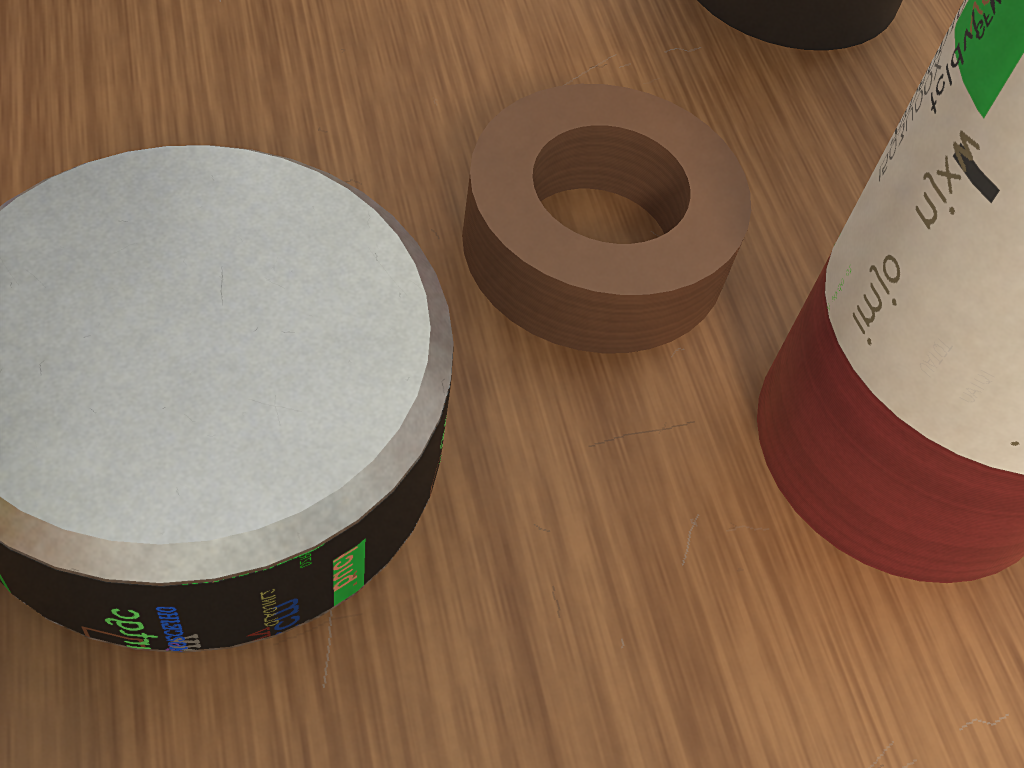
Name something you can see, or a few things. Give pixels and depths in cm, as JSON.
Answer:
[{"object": "can", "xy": [210, 395], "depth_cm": 17.8}]

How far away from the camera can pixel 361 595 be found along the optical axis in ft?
0.657

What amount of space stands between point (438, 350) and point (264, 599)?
0.047 metres

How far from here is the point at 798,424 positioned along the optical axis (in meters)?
0.210

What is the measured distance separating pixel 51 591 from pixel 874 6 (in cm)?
23.0

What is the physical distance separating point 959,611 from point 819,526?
1.13 inches

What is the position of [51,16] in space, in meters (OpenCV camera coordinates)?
(-0.106, -0.084, 0.269)

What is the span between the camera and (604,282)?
0.220 meters

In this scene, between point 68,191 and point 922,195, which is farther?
point 68,191

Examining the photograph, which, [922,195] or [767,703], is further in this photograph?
[767,703]

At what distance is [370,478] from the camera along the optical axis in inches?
6.88

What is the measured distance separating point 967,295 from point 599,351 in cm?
8.6

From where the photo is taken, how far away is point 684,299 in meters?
0.226

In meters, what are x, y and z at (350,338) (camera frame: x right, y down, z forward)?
(-0.026, -0.007, 0.187)

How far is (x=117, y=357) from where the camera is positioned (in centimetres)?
18.0

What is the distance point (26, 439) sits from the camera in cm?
17.0

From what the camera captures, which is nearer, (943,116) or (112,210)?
(943,116)

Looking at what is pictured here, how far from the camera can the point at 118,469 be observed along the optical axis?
0.169 metres
